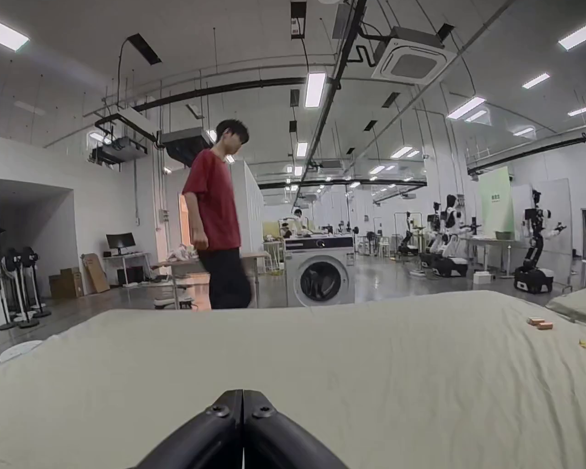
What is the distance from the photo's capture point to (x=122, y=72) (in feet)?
15.12

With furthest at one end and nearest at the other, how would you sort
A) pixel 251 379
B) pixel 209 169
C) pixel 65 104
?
pixel 65 104, pixel 209 169, pixel 251 379

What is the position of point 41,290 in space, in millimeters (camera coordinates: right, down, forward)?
(-5668, 1037, 3862)

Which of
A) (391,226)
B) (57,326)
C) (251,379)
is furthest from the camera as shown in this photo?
(391,226)

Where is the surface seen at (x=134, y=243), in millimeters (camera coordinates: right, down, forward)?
(-3816, 100, 5494)

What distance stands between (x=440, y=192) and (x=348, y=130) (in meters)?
3.93

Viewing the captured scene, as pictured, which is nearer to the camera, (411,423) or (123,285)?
(411,423)

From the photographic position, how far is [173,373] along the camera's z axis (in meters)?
0.48

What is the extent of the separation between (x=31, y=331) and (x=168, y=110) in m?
6.41

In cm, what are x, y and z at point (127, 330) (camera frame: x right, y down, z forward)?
(-58.2, 33.0, 74.3)

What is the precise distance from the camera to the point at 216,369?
1.703ft

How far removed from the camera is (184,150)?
5727mm

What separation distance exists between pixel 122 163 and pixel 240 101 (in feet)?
12.99

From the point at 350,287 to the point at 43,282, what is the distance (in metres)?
6.31

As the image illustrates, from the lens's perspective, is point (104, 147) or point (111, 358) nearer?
point (111, 358)

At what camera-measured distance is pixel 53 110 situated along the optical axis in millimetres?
4618

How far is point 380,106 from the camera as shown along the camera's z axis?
8.04m

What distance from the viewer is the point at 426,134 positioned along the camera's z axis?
6717 mm

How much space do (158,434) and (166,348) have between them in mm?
377

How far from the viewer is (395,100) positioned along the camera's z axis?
756.1cm

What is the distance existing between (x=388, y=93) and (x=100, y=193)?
8.48 m

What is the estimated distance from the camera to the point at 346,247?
2.14m
